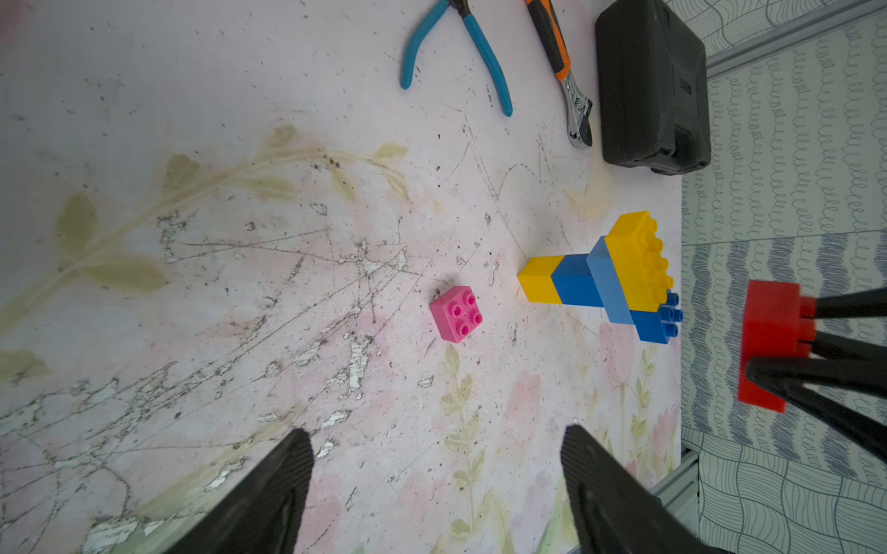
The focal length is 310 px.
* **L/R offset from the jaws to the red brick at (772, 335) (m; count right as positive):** +0.167
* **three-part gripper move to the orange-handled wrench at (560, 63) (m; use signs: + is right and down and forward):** [+0.137, -0.124, +0.343]
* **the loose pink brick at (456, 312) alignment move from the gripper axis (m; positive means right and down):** [+0.015, +0.048]
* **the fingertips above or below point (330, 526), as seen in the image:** above
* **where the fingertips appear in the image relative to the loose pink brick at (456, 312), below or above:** below
